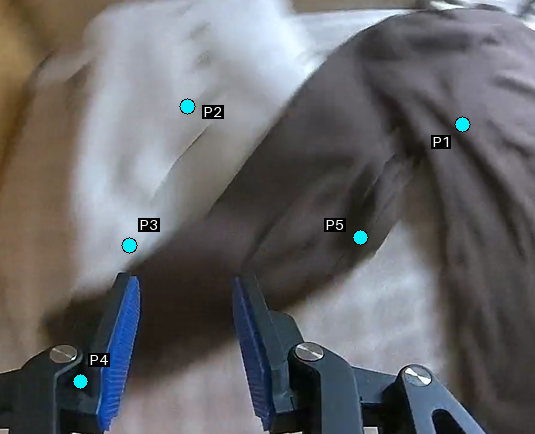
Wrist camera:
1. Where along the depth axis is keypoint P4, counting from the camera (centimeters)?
6.9cm
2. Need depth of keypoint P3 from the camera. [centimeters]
24.5cm
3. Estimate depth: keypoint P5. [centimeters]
28.1cm
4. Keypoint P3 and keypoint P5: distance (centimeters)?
17.3cm
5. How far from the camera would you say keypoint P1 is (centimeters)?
35.5cm
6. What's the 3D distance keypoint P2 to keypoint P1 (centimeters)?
29.3cm
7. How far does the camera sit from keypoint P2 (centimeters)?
27.8cm
